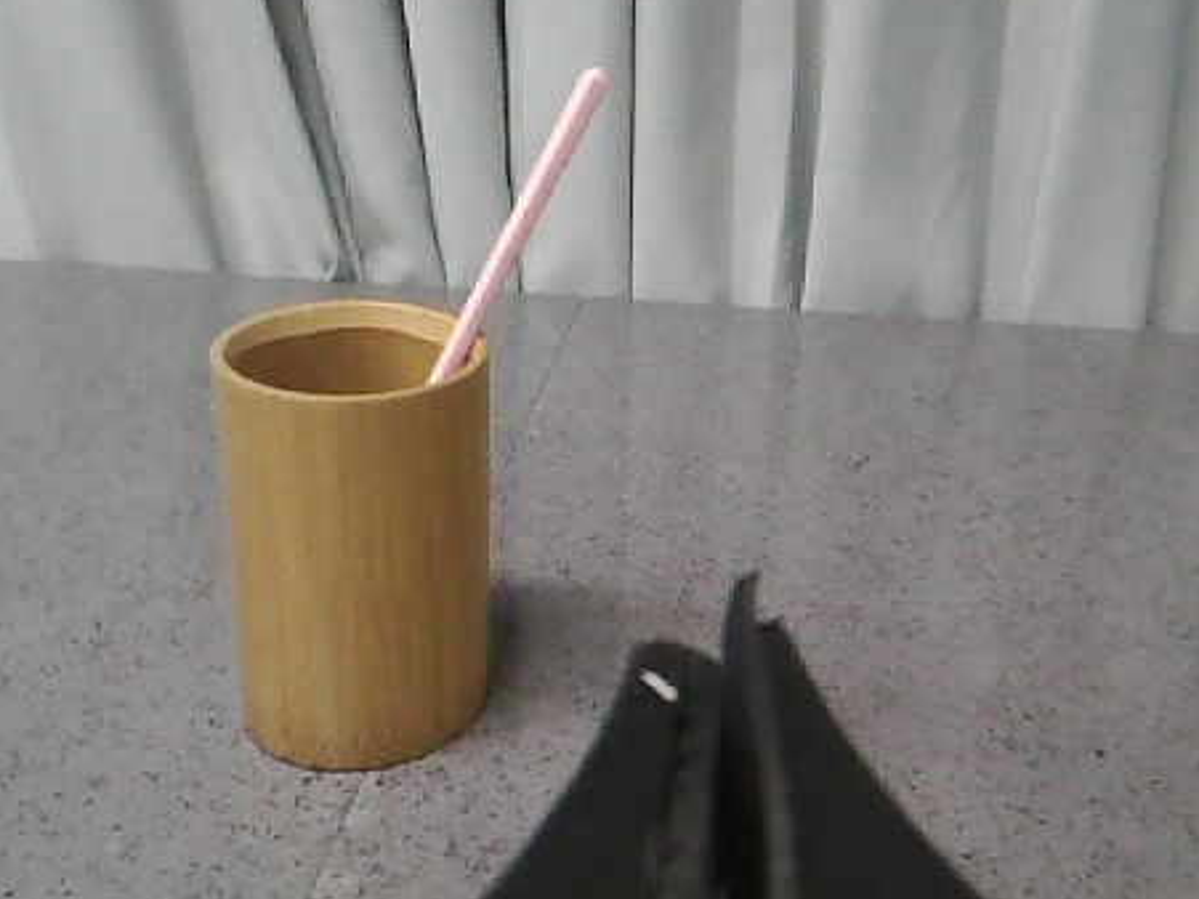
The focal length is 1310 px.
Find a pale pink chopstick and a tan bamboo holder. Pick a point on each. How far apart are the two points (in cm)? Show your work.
Pale pink chopstick: at (583, 102), depth ≈ 40.1 cm
Tan bamboo holder: at (354, 464), depth ≈ 37.3 cm
Gap across the image ≈ 12.6 cm
Depth gap = 40.1 - 37.3 = 2.8 cm
Total distance = √(gap across the image² + depth gap²) = √(12.6² + 2.8²) = 12.9 cm
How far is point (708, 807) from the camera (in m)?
0.090
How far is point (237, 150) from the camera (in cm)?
82.8
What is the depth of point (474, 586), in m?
0.421
